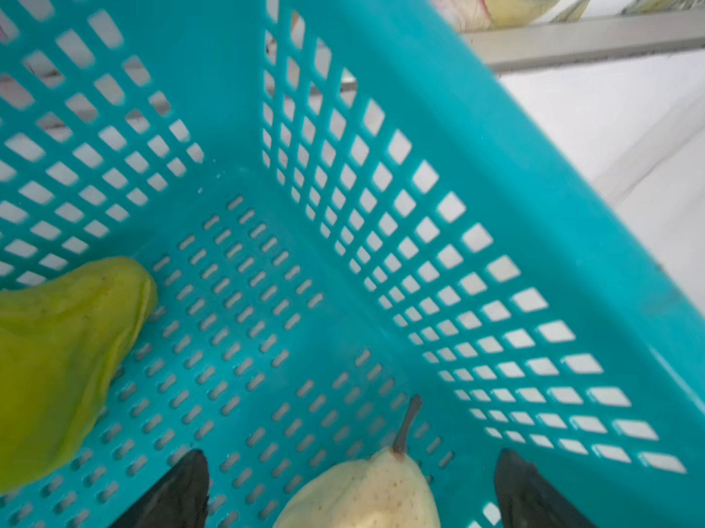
Prompt: Which one is the hand closer to, the teal basket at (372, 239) or the green pear at (6, 363)?
Response: teal basket

